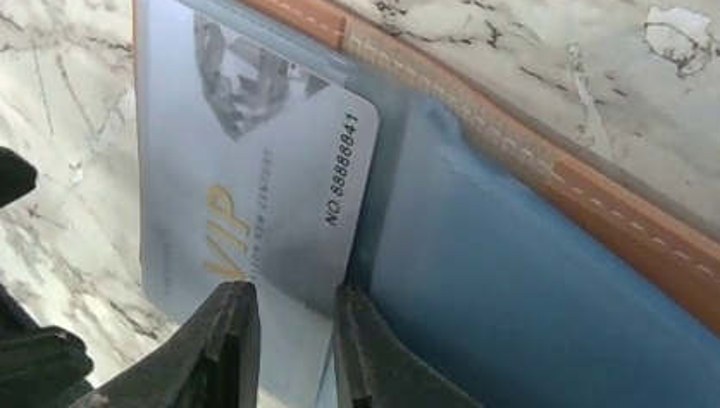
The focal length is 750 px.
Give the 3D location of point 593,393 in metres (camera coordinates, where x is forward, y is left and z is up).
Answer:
(0.111, -0.034, -0.028)

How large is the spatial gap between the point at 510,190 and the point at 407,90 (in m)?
0.02

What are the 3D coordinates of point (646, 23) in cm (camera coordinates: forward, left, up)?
(9.3, -3.5, 2.2)

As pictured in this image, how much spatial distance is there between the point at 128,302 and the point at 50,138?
6.0cm

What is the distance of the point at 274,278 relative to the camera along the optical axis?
0.519 feet

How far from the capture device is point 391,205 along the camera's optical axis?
0.13m

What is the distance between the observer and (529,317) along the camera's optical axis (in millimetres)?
115

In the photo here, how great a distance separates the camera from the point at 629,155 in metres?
0.10

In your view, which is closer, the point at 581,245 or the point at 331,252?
the point at 581,245

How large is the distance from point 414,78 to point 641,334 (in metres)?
0.05

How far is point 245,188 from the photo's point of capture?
0.15 m

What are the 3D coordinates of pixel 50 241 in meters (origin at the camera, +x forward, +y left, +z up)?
(0.280, 0.119, -0.015)

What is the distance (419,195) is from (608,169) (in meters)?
0.03

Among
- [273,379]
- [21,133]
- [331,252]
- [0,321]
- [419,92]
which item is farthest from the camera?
[0,321]

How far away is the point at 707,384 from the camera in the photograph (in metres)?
0.10

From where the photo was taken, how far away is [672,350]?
0.10m

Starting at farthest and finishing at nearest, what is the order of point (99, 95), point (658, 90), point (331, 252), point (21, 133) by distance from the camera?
point (21, 133), point (99, 95), point (331, 252), point (658, 90)

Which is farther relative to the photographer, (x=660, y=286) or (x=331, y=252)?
(x=331, y=252)

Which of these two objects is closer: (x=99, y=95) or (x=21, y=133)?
(x=99, y=95)

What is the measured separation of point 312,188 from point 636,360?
0.207 feet

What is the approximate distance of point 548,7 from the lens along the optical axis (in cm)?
10.1

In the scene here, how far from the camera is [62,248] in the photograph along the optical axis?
0.893 ft

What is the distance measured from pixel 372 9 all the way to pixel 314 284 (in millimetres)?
57
